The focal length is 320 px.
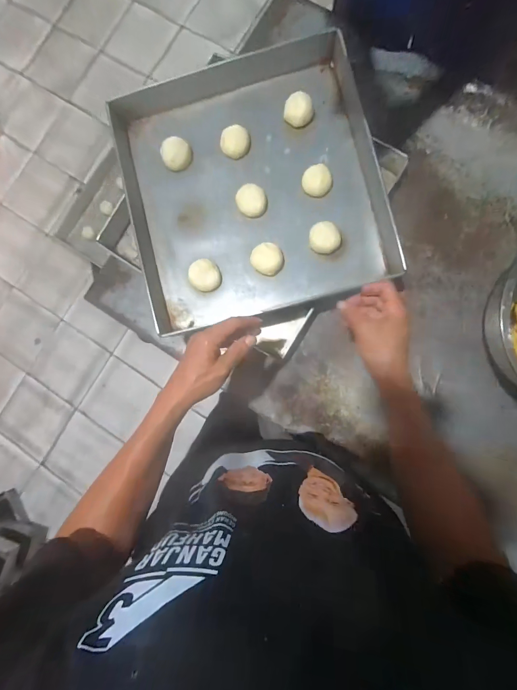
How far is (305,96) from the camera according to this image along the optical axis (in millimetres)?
588

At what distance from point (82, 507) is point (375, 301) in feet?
1.50

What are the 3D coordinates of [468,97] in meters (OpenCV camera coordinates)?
(0.432, -0.509, 0.654)

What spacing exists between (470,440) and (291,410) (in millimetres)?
362

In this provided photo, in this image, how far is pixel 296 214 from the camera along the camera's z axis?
24.48 inches

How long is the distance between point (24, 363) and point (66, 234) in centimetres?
65.8

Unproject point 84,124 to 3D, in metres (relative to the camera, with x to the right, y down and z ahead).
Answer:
(-0.893, -1.134, 1.635)

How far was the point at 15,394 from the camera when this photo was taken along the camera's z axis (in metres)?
1.55

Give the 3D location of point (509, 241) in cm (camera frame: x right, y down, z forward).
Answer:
(49.8, -20.4, 63.0)

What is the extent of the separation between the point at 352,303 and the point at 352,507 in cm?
27.7

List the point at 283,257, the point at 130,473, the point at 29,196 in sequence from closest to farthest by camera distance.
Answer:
the point at 130,473
the point at 283,257
the point at 29,196

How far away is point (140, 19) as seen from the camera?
5.082 feet

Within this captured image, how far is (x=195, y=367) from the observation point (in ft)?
1.32

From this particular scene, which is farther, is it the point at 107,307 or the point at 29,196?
the point at 29,196

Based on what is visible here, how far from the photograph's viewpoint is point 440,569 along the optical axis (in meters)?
0.34

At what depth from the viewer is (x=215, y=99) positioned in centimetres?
62.9

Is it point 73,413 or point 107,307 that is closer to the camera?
point 107,307

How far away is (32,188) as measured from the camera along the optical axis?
1650 millimetres

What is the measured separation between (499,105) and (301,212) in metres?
0.46

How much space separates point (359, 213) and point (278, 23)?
52.9cm

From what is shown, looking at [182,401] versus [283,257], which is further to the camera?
[283,257]

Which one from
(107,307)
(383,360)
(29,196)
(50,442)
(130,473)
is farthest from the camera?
(29,196)

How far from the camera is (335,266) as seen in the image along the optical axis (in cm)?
61.2
